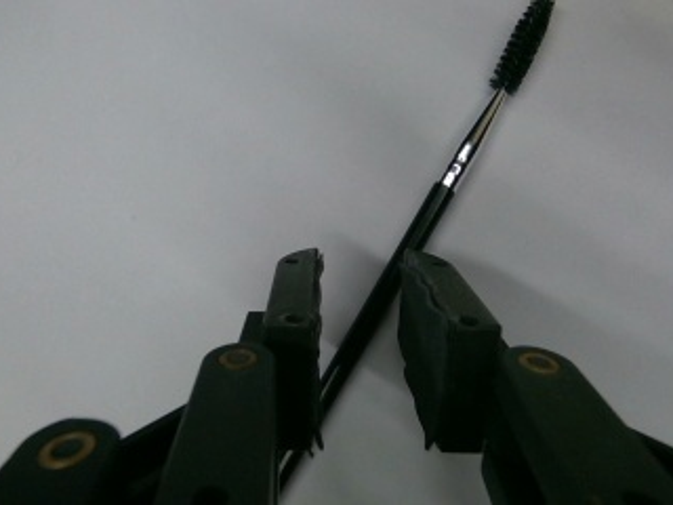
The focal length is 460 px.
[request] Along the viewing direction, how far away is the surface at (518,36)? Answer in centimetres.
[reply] around 11.6 centimetres
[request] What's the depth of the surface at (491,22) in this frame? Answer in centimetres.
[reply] around 12.3 centimetres
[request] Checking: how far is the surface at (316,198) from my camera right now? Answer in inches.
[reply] around 4.8 inches
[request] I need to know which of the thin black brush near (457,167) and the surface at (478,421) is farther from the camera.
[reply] the thin black brush near (457,167)
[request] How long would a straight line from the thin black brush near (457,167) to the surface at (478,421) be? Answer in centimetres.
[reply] around 6.6 centimetres
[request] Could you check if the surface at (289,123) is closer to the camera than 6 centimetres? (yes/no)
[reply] no
